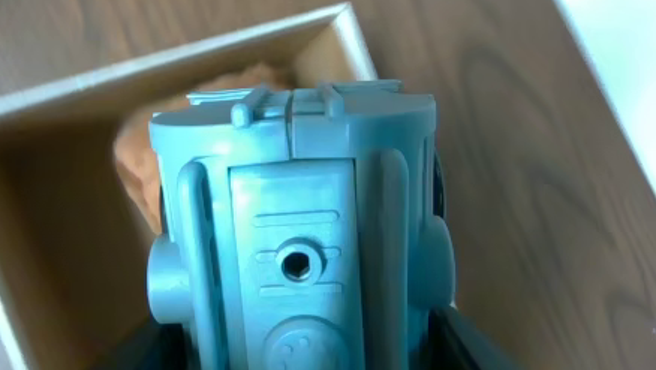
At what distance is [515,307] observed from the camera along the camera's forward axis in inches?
15.25

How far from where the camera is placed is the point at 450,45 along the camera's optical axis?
1.223ft

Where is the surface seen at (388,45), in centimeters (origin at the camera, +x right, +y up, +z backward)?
(4.4, 10.2, -35.4)

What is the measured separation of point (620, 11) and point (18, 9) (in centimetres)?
41.7

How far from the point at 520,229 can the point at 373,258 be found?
350 mm

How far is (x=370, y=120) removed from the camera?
0.069m

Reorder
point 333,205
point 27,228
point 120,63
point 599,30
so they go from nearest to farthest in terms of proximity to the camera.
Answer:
point 333,205, point 27,228, point 120,63, point 599,30

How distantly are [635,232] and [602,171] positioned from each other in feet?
0.208

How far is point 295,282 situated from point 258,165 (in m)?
0.018

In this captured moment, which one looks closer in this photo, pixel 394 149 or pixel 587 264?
pixel 394 149

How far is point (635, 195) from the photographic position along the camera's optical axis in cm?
43.4

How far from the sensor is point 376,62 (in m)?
0.350

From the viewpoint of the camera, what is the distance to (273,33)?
23.7 cm

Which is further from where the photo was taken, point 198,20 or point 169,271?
point 198,20

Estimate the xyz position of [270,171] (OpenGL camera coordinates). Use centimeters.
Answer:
(-0.8, 0.2, -6.9)

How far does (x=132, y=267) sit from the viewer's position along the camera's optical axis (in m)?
0.288

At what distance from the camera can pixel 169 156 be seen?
0.072 meters

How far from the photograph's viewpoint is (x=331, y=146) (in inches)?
2.69

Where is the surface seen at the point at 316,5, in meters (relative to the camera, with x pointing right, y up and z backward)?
(-0.008, 0.126, -0.335)

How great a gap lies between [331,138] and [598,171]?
1.376ft

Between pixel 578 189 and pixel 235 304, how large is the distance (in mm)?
405

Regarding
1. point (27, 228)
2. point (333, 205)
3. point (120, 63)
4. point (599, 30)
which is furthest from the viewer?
point (599, 30)
